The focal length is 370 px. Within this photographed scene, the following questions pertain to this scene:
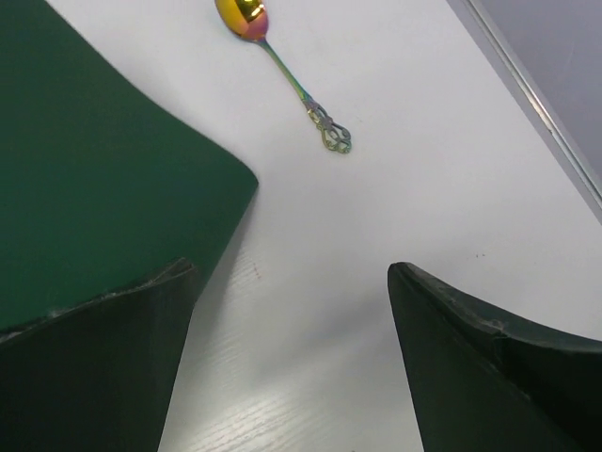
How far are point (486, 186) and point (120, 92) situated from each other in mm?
338

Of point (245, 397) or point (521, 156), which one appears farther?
point (521, 156)

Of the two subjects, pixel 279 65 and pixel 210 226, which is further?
pixel 279 65

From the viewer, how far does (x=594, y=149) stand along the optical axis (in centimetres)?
38.1

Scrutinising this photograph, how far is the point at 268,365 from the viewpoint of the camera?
29.6 cm

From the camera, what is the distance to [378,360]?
0.304 meters

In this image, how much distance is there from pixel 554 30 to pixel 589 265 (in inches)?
9.28

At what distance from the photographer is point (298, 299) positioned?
0.309 meters

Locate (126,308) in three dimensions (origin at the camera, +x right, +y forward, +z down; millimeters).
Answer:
(-43, 92, 21)

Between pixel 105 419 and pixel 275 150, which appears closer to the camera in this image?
pixel 105 419

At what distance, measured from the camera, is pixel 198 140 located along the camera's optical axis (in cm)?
32.0

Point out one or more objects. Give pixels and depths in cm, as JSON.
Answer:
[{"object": "gold spoon", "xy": [283, 66], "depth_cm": 34.7}]

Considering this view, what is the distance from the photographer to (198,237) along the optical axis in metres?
0.270

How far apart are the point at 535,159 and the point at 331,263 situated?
225 millimetres

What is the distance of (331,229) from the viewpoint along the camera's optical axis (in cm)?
32.3

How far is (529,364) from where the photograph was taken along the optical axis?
0.060m

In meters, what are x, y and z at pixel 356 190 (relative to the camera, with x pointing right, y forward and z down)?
(0.051, 0.332, -0.029)

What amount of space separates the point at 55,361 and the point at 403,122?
340 millimetres
